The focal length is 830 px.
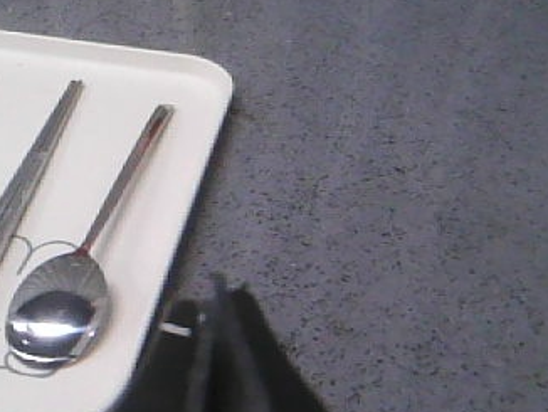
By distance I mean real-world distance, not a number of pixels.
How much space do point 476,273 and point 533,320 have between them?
0.030m

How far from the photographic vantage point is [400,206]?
0.396m

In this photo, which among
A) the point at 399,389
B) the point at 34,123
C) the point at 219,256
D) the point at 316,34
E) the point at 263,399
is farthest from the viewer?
the point at 316,34

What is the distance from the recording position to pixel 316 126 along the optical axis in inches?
17.52

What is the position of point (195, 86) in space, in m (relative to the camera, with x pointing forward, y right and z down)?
(0.464, -0.044, -0.068)

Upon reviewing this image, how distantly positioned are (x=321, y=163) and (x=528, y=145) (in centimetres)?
11.1

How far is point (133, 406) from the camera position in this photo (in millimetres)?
85

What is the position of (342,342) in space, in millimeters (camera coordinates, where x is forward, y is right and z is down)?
(326, 25, 51)

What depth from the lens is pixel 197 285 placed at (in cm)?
34.4

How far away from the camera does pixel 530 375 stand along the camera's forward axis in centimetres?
32.1

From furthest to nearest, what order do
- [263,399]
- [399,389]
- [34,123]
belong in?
[34,123] → [399,389] → [263,399]

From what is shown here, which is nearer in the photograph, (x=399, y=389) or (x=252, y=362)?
(x=252, y=362)

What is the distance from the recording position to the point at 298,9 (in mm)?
561

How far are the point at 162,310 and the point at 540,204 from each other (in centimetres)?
19.0

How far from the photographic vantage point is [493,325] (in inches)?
13.39

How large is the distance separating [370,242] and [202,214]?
7.6 cm

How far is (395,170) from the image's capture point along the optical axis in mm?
418

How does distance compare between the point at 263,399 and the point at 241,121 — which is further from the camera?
the point at 241,121

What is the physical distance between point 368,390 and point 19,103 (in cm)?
24.6

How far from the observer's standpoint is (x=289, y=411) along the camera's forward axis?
0.277ft

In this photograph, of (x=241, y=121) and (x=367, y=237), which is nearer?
(x=367, y=237)

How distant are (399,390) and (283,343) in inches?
1.77

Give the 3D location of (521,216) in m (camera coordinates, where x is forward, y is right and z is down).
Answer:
(0.397, 0.114, 0.004)
